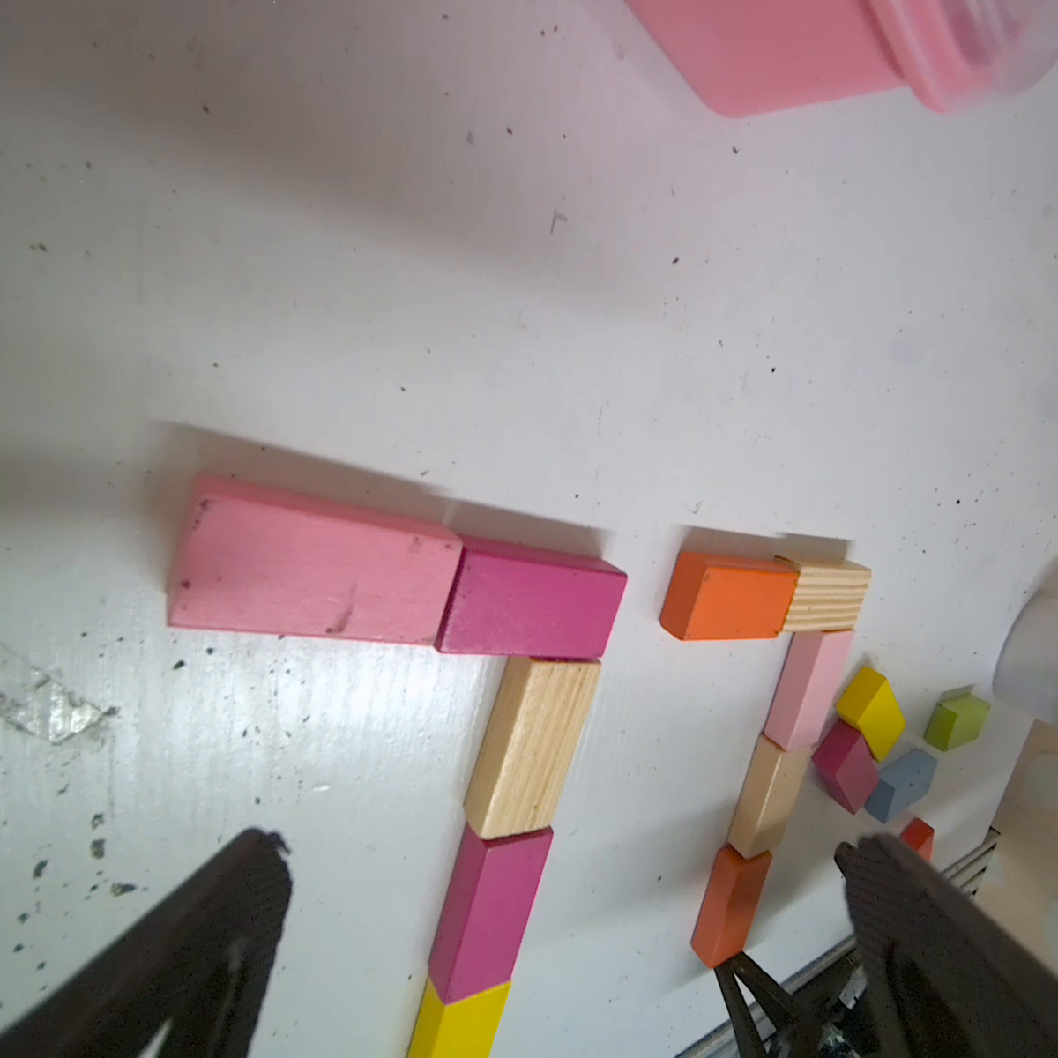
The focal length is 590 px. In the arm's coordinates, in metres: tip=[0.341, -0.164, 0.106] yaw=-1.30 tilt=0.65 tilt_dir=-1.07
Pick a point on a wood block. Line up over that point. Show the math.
Wood block: pixel (542, 703)
Spot straight below the gripper: (400, 656)
Gap right in the image ≈ 0.044 m
Gap up in the image ≈ -0.033 m
Image right, in the arm's axes = (cos(yaw), sin(yaw)) = (cos(-1.30), sin(-1.30)) = (0.267, -0.964)
Image up, in the arm's axes = (-sin(yaw), cos(yaw)) = (0.964, 0.267)
Move = gap right · image right + gap up · image up = 0.044 · (0.267, -0.964) + (-0.033) · (0.964, 0.267) = (-0.020, -0.051) m
Goal = tip + move = (0.341, -0.164) + (-0.020, -0.051) = (0.321, -0.215) m
Length of the move = √((-0.020)² + (-0.051)²) = 0.055 m
Already lined up (within 0.02 m)? 0.055 ≥ 0.02, so no
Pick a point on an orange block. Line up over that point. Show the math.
Orange block: pixel (730, 597)
Spot straight below the gripper: (400, 656)
Gap right in the image ≈ 0.126 m
Gap up in the image ≈ -0.020 m (measured parallel to the ground, though from here the point appears above the landing spot)
Image right, in the arm's axes = (cos(yaw), sin(yaw)) = (cos(-1.30), sin(-1.30)) = (0.267, -0.964)
Image up, in the arm's axes = (-sin(yaw), cos(yaw)) = (0.964, 0.267)
Move = gap right · image right + gap up · image up = 0.126 · (0.267, -0.964) + (-0.020) · (0.964, 0.267) = (0.014, -0.127) m
Goal = tip + move = (0.341, -0.164) + (0.014, -0.127) = (0.355, -0.291) m
Length of the move = √(0.014² + (-0.127)²) = 0.128 m
Already lined up (within 0.02 m)? 0.128 ≥ 0.02, so no
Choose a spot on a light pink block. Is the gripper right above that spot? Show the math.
Light pink block: pixel (818, 651)
Spot straight below the gripper: (400, 656)
Gap right in the image ≈ 0.196 m
Gap up in the image ≈ -0.066 m
Image right, in the arm's axes = (cos(yaw), sin(yaw)) = (cos(-1.30), sin(-1.30)) = (0.267, -0.964)
Image up, in the arm's axes = (-sin(yaw), cos(yaw)) = (0.964, 0.267)
Move = gap right · image right + gap up · image up = 0.196 · (0.267, -0.964) + (-0.066) · (0.964, 0.267) = (-0.011, -0.207) m
Goal = tip + move = (0.341, -0.164) + (-0.011, -0.207) = (0.330, -0.371) m
Length of the move = √((-0.011)² + (-0.207)²) = 0.207 m
Lined up (within 0.02 m)? 0.207 ≥ 0.02, so no
